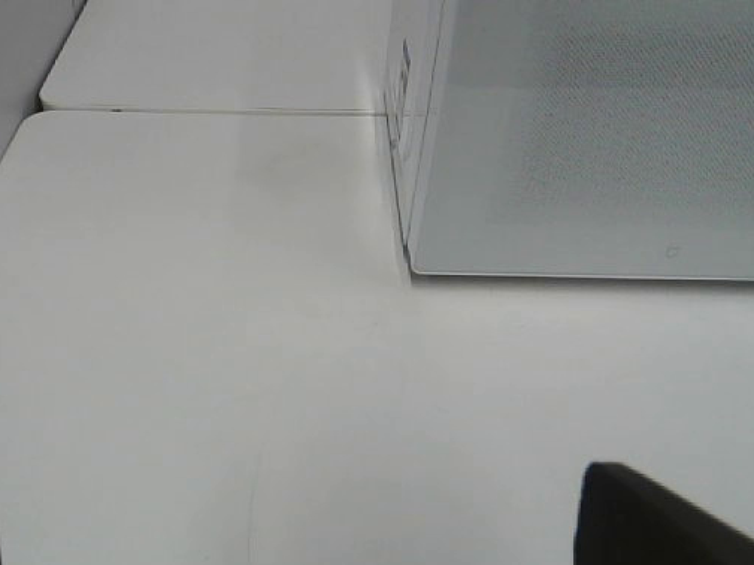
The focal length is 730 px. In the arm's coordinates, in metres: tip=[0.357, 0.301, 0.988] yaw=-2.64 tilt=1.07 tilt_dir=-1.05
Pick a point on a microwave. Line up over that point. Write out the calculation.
Microwave: at (575, 138)
Going straight down, the gripper lands: below the image
Gap right in the image ~ 0.176 m
Gap up in the image ~ 0.320 m
Image right, in the arm's axes = (cos(yaw), sin(yaw)) = (cos(-2.64), sin(-2.64)) = (-0.877, -0.481)
Image up, in the arm's axes = (-sin(yaw), cos(yaw)) = (0.481, -0.877)
Move = gap right * image right + gap up * image up = 0.176 * (-0.877, -0.481) + 0.320 * (0.481, -0.877) = (0.000, -0.365) m
New position = tip + move = (0.357, 0.301) + (0.000, -0.365) = (0.357, -0.064) m
Distance to move = sqrt(0.000**2 + (-0.365)**2) = 0.365 m
Lined up before the move (within 0.02 m)? 0.365 >= 0.02, so no
